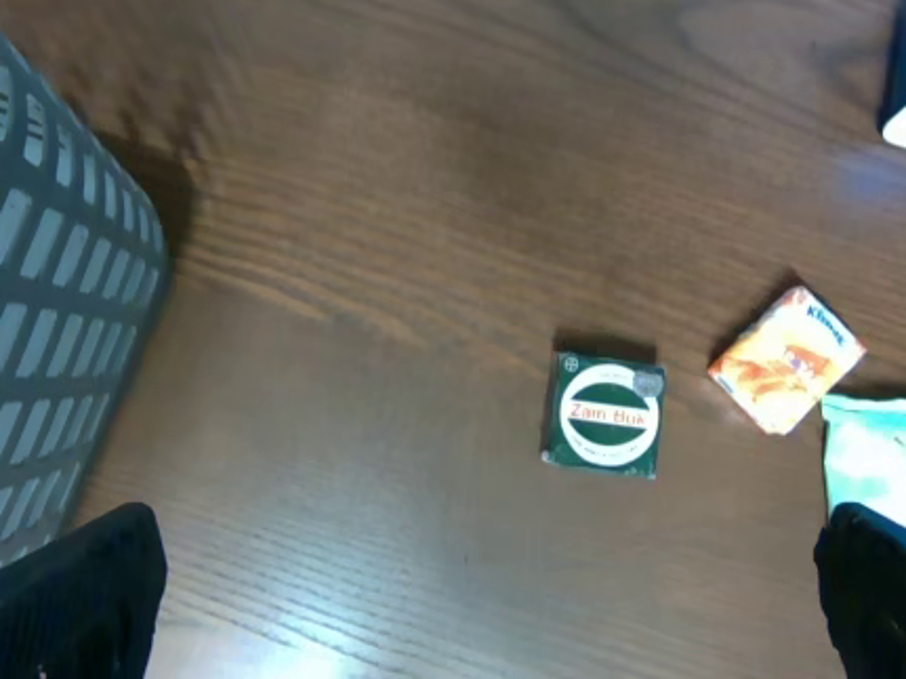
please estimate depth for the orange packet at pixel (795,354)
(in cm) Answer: 38.9
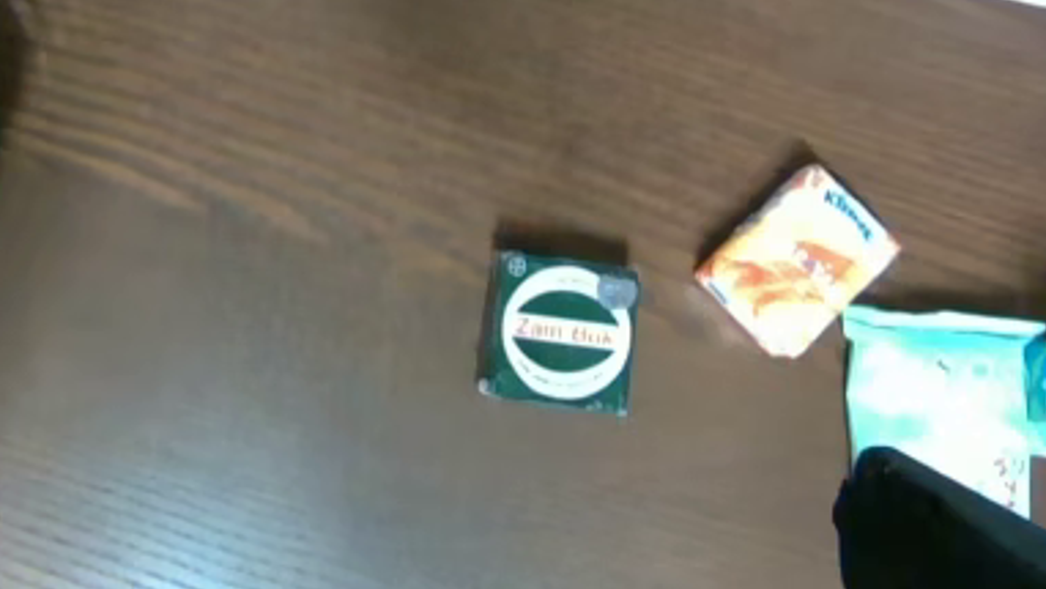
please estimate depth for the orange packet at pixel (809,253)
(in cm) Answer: 38.9
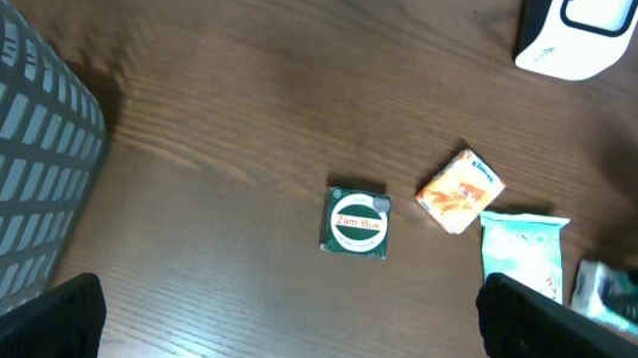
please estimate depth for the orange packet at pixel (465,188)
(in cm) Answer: 38.9
